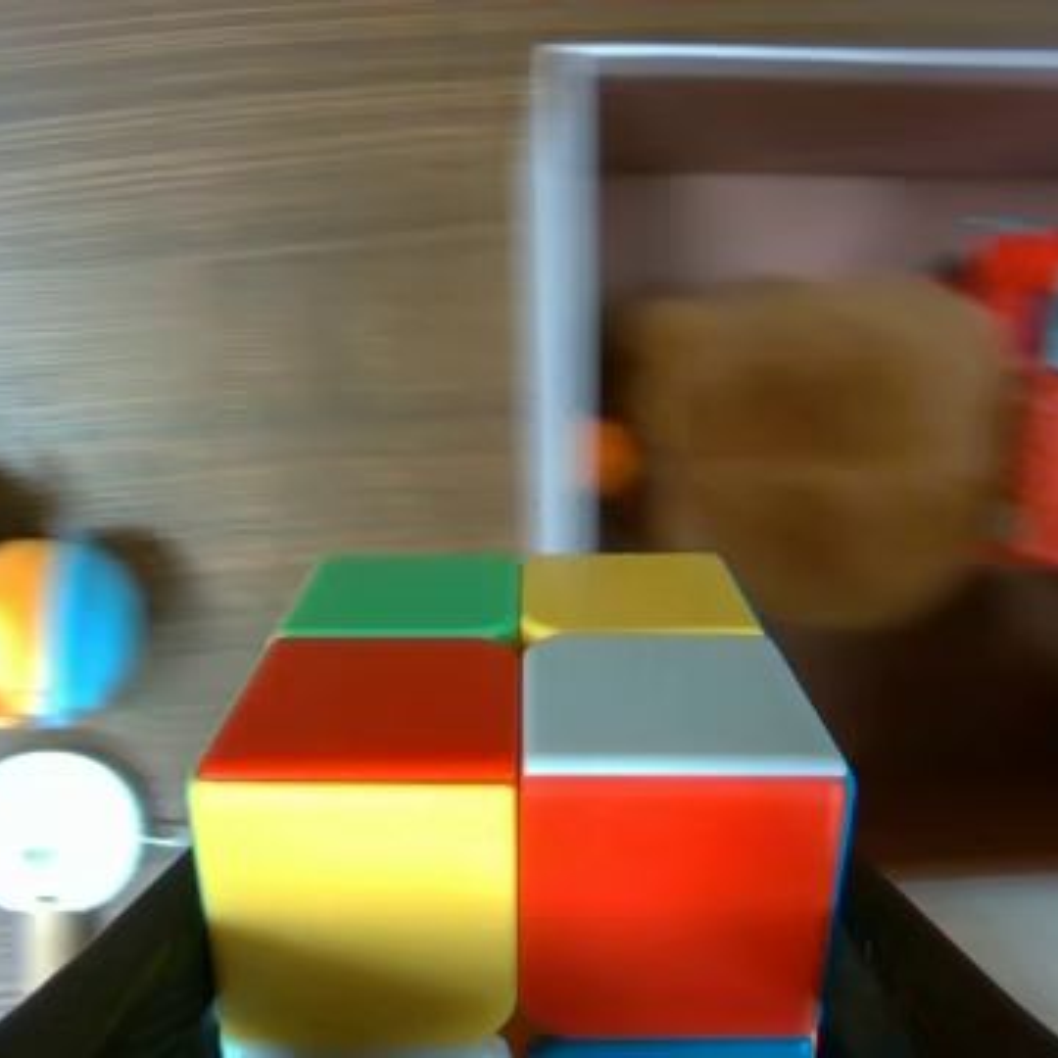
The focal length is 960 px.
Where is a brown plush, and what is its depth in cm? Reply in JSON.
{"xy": [812, 392], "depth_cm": 22.4}
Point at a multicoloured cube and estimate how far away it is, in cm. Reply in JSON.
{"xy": [524, 833], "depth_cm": 7.2}
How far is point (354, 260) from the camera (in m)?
0.28
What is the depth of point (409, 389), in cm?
28.9
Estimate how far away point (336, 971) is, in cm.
7.5
